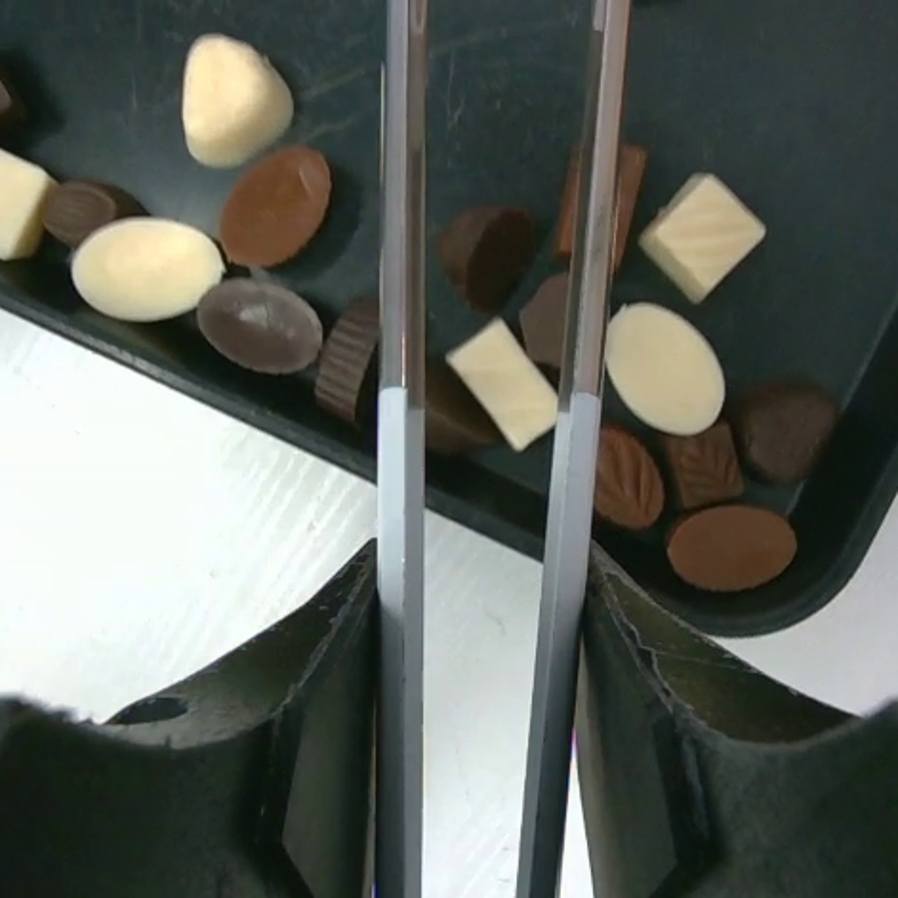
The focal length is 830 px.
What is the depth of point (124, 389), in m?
0.25
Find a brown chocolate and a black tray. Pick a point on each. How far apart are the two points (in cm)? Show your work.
Brown chocolate: pixel (277, 201), depth ≈ 22.5 cm
Black tray: pixel (883, 119), depth ≈ 23.9 cm
Gap in the image plane ≈ 17.6 cm
Depth gap = 23.9 − 22.5 = 1.4 cm
Distance = √(gap in the image plane² + depth gap²) = √(17.6² + 1.4²) = 17.7 cm
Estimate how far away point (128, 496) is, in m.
0.25
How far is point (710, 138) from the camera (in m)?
0.24
